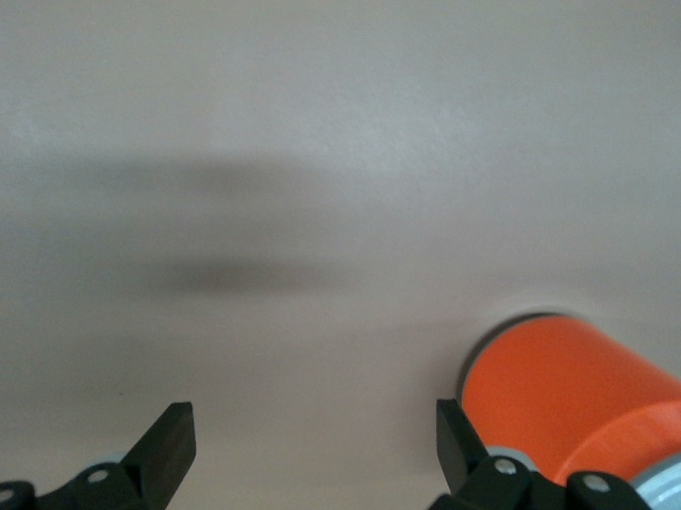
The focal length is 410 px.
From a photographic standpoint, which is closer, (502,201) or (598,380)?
(598,380)

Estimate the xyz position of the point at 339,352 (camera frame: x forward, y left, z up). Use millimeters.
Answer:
(432, 3, -100)

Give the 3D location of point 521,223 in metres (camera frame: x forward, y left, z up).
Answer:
(0.415, -0.181, 0.033)

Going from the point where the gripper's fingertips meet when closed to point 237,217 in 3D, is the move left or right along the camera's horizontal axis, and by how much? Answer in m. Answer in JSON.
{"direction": "left", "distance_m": 0.088}

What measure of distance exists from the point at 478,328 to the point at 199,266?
11.57 inches

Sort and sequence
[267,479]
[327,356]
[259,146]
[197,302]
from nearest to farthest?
[259,146]
[197,302]
[327,356]
[267,479]

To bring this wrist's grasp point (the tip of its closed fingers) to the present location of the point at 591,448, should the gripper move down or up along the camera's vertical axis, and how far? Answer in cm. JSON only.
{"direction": "down", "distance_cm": 7.3}

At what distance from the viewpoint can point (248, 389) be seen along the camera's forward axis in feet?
1.420

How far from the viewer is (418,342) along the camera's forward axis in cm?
43.7

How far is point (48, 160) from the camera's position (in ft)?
1.186

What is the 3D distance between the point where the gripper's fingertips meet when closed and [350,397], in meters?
0.298

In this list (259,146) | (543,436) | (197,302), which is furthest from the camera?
(197,302)

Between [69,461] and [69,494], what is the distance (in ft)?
1.431

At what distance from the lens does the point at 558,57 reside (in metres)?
0.379

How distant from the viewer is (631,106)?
1.299ft

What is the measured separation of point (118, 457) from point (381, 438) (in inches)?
11.26

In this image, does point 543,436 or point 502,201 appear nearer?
point 543,436

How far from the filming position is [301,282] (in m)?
0.410

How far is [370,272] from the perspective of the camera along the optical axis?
1.356 ft

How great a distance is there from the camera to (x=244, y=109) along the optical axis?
1.201 ft

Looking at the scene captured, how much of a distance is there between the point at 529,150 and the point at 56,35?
0.430m

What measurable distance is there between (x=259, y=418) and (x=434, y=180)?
1.015 ft

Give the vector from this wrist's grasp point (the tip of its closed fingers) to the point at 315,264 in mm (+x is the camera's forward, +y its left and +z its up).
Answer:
(242, 16, 53)

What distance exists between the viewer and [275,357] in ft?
1.400

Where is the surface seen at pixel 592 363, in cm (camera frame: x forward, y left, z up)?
(34.2, -20.9, -9.0)

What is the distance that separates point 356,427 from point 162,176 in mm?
329

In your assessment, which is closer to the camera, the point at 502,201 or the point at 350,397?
the point at 502,201
